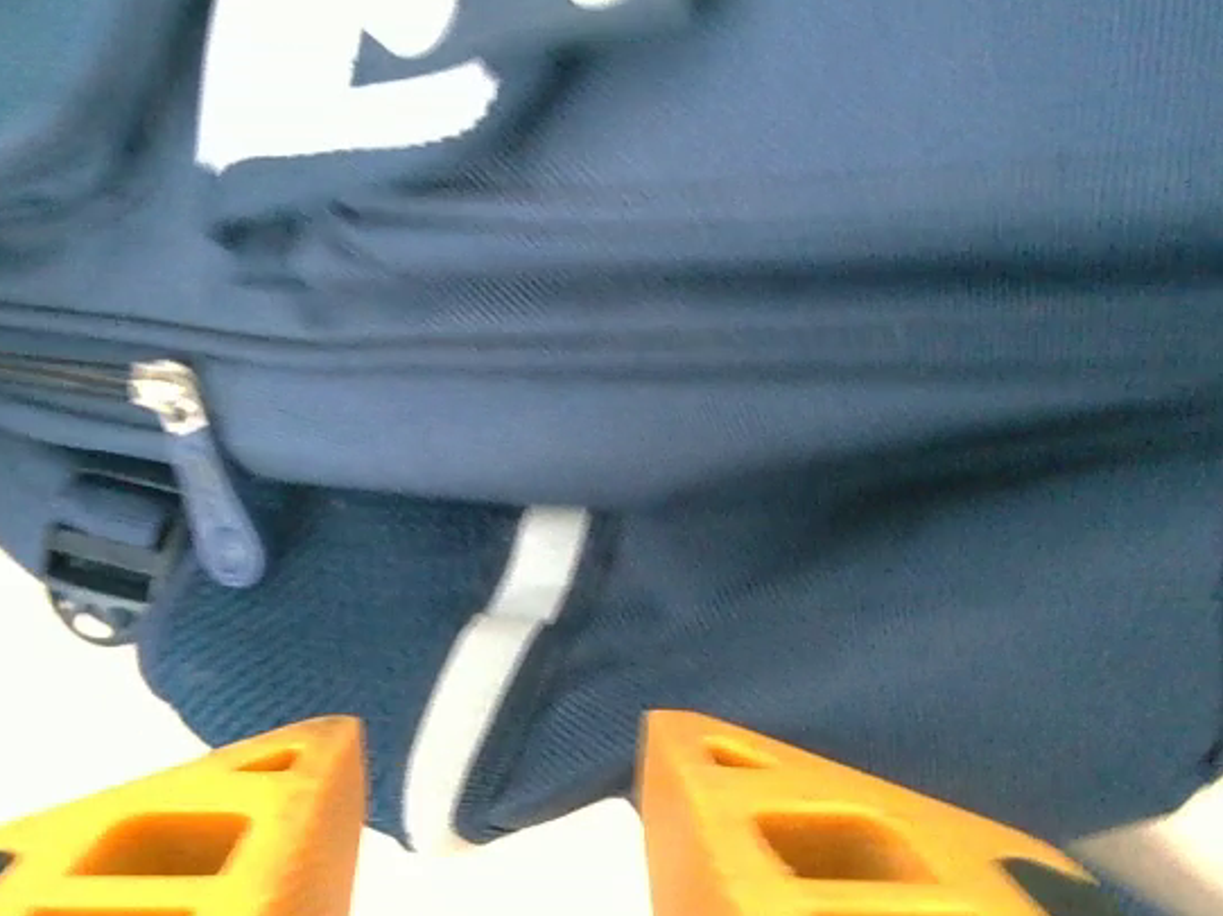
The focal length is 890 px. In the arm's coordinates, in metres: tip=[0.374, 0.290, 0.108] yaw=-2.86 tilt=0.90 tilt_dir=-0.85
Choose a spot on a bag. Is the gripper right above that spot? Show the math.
Bag: pixel (530, 647)
Where the gripper would land: (643, 748)
Error right in the picture: about -0.015 m
Error up in the picture: about 0.015 m
Picture right, in the arm's axes = (cos(yaw), sin(yaw)) = (cos(-2.86), sin(-2.86)) = (-0.961, -0.278)
Picture up, in the arm's axes = (-sin(yaw), cos(yaw)) = (0.278, -0.961)
Move = error right * picture right + error up * picture up = -0.015 * (-0.961, -0.278) + 0.015 * (0.278, -0.961) = (0.019, -0.010) m
Goal = tip + move = (0.374, 0.290) + (0.019, -0.010) = (0.393, 0.280) m
Distance to move = sqrt(0.019^2 + (-0.010)^2) = 0.021 m
Lined up (within 0.02 m)? 0.021 >= 0.02, so no
